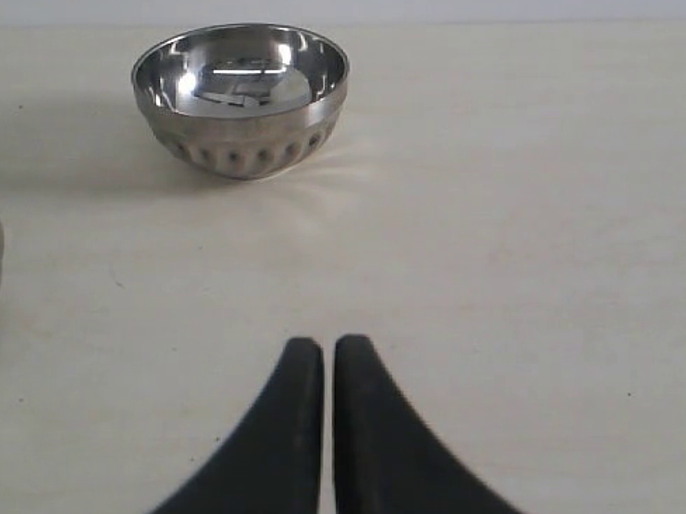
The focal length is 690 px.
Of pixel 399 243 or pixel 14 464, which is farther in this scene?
pixel 399 243

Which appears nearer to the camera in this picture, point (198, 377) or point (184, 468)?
point (184, 468)

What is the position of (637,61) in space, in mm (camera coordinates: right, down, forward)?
(253, -169, 591)

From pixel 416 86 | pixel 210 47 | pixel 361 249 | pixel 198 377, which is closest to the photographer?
pixel 198 377

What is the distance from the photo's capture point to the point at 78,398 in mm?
322

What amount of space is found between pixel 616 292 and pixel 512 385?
9.1 centimetres

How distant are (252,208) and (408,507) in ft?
1.211

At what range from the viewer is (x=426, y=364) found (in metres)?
0.337

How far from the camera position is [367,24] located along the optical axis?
2.133 feet

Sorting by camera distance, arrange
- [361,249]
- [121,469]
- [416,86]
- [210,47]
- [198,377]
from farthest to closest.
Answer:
[416,86] > [210,47] > [361,249] > [198,377] > [121,469]

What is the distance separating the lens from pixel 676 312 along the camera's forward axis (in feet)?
1.195

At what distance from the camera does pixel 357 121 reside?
512 millimetres

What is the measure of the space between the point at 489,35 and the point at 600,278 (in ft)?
1.081

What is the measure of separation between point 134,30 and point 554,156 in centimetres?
40.5

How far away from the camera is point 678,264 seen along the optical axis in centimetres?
39.2

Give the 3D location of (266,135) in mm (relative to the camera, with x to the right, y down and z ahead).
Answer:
(-45, -71, 397)

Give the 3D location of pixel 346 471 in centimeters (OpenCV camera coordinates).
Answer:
(0.0, 2.7, 9.1)

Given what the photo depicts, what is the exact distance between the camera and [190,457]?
0.984ft

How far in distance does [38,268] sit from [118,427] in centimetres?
12.5

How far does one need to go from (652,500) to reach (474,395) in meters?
0.080

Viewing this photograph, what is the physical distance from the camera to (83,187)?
0.446 meters

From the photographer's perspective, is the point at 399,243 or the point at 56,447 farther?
the point at 399,243

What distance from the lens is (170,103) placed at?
1.451 ft
